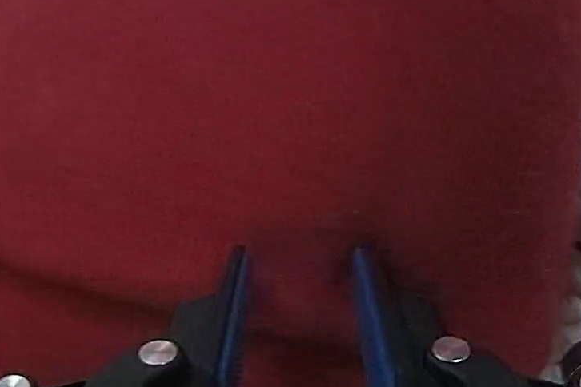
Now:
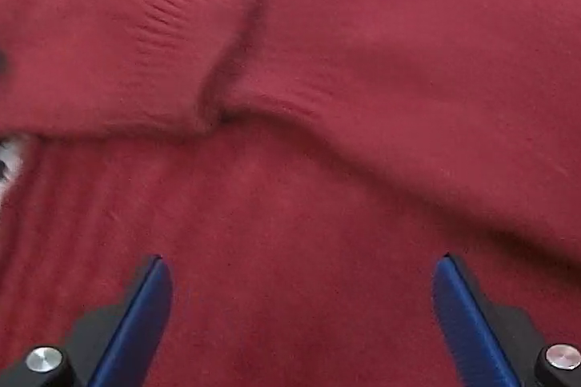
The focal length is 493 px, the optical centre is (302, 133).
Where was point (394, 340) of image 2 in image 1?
out of view
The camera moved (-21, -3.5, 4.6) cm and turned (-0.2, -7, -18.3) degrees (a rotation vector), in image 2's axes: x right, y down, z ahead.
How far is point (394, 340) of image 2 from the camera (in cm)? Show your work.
Same point in image 1: out of view, so can't triangulate
Depth ≈ 15.9 cm
